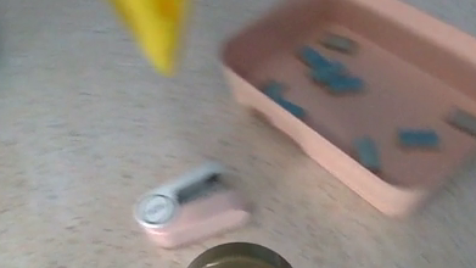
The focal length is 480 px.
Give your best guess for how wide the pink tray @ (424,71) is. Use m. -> 0.177
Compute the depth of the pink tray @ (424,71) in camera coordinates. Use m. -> 0.358
